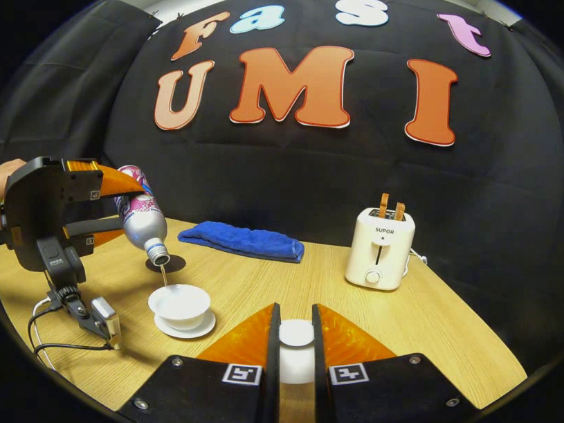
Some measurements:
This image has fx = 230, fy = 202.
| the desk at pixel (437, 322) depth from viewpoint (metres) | 0.264 |
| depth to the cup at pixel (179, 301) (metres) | 0.259 |
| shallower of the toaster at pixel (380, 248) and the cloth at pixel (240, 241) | toaster |
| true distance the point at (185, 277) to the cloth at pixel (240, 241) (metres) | 0.197 |
